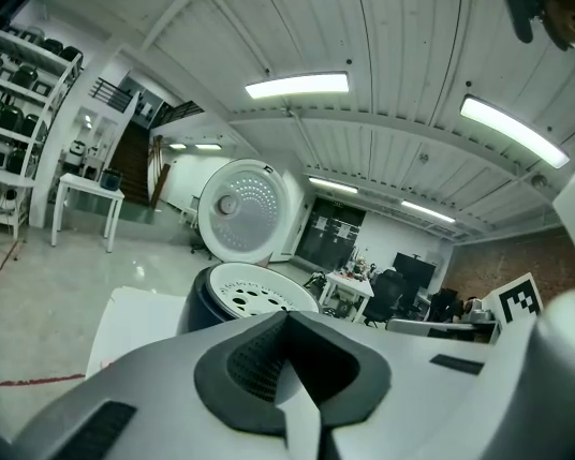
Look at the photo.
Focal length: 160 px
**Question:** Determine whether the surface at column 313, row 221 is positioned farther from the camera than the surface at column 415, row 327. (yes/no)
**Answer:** Yes

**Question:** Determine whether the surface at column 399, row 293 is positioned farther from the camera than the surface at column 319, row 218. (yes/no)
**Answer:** No

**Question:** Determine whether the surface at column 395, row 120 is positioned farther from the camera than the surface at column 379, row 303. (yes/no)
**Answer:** No

